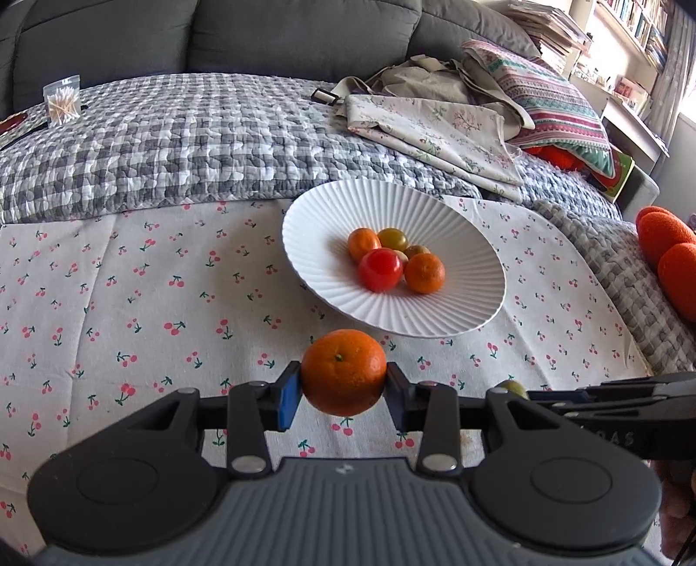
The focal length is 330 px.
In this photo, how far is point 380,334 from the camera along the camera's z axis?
0.267 metres

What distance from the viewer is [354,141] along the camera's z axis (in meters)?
0.405

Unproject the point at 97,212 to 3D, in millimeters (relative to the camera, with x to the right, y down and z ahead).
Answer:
(-278, -91, 281)

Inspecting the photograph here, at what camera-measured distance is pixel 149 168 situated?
0.979ft

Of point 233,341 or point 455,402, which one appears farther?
point 233,341

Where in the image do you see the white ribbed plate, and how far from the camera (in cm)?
(456, 304), 27.1 cm

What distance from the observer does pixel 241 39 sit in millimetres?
576

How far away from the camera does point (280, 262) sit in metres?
0.294

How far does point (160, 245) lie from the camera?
0.283 metres

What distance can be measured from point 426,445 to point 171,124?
426 mm

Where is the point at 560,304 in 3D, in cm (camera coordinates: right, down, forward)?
(26.8, 1.5, 33.5)

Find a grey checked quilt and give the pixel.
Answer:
(174, 135)

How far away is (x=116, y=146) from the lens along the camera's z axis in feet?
0.942

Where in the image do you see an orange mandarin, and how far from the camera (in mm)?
[343,372], 131 mm

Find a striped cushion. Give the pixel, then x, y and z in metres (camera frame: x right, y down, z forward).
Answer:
(557, 100), at (0.487, -0.437, 0.519)

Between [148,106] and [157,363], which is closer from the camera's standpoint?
[157,363]

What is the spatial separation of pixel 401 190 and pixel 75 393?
1.246 feet

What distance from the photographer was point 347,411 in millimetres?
132

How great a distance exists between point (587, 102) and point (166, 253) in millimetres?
938

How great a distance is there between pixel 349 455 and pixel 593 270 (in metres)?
0.432
